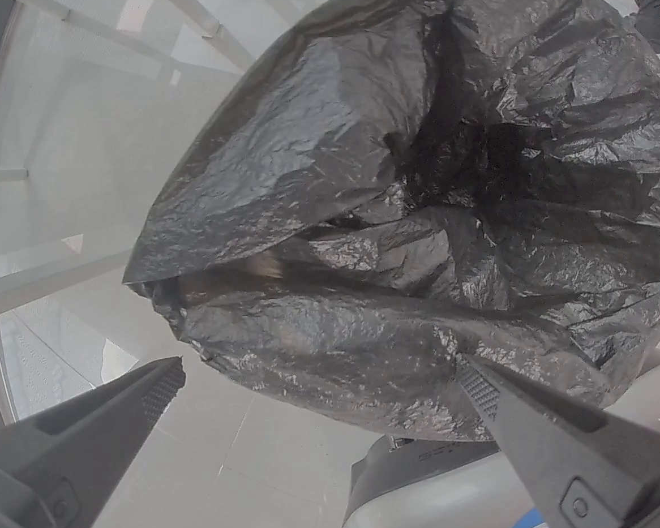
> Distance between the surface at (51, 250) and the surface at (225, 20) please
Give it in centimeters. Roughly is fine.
53 cm
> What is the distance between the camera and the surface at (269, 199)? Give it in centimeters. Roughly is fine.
9 cm
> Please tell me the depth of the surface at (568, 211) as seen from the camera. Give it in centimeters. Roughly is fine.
16 cm
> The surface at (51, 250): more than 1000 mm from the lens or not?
No
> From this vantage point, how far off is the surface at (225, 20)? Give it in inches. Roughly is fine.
12 in
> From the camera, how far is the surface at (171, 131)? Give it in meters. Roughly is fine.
0.34 m
